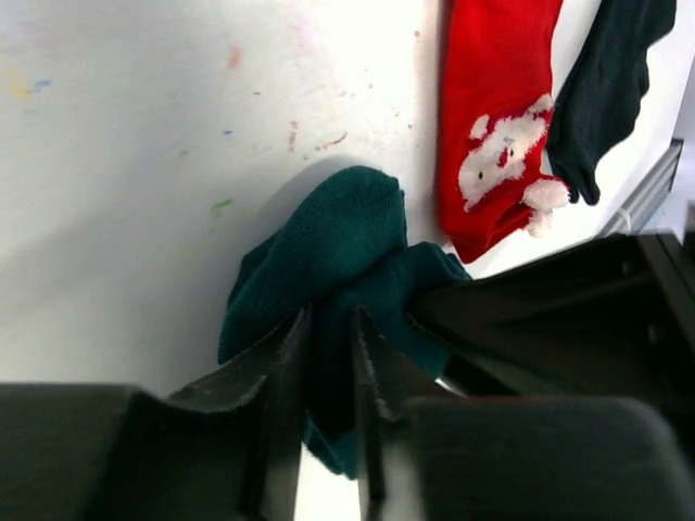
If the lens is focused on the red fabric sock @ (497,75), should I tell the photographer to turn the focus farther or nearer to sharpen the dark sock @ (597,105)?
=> Farther
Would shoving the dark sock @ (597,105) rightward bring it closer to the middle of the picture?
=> No
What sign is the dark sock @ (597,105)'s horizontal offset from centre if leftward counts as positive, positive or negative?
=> Negative
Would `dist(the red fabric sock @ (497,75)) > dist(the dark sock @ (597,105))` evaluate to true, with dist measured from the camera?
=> No
